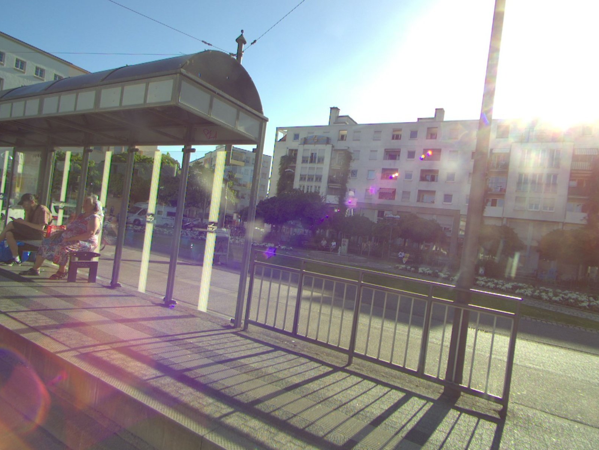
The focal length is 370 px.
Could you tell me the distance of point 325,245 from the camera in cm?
3569

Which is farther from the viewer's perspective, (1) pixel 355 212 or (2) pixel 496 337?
(1) pixel 355 212

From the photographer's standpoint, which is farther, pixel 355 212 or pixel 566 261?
pixel 355 212

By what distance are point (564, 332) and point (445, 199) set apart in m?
50.5

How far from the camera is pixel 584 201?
43.3m

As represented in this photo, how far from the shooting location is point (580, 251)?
27103mm

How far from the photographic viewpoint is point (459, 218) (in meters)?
48.7

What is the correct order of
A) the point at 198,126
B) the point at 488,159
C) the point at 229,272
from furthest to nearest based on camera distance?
the point at 229,272 > the point at 198,126 > the point at 488,159

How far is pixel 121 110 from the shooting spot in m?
3.92

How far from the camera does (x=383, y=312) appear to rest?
845 centimetres

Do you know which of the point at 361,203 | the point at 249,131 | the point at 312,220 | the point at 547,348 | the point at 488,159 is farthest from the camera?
the point at 361,203

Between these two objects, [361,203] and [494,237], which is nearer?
[494,237]

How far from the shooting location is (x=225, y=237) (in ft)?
43.3

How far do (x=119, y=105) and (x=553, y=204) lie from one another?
50.1 meters

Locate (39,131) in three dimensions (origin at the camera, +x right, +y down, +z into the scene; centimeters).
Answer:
(-496, -171, 711)

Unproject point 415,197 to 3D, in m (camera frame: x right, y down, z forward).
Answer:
(16.21, -3.62, 51.78)

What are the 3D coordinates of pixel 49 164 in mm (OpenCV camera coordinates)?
(-4903, -1148, 7290)

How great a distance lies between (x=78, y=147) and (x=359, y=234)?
142 feet

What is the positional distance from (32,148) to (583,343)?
12233 millimetres

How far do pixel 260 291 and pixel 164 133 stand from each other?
164 inches

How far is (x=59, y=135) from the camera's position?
284 inches

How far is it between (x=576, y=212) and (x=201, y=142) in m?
49.3

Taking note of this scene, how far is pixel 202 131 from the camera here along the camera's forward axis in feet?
17.1
